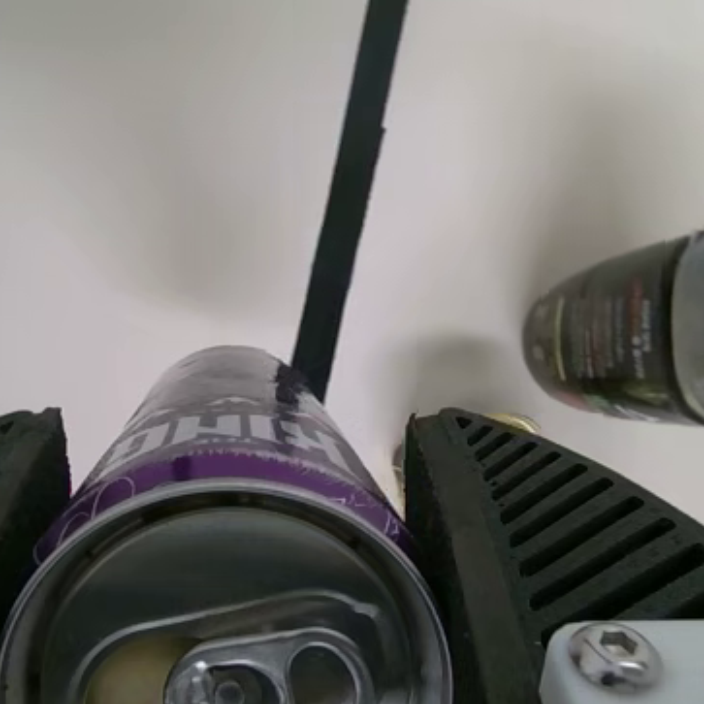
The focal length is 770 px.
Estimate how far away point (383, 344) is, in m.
0.350
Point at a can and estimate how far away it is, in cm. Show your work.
Location: (225, 673)
Edge pixels: (22, 597), (429, 597)
Apparent size = 429 − 22 = 407 px
True size ≈ 4.7 cm
Distance = focal length × true size / apparent size = 770 × 4.7 / 407 = 8.9 cm
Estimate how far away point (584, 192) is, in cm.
36.3
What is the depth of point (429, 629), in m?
0.089
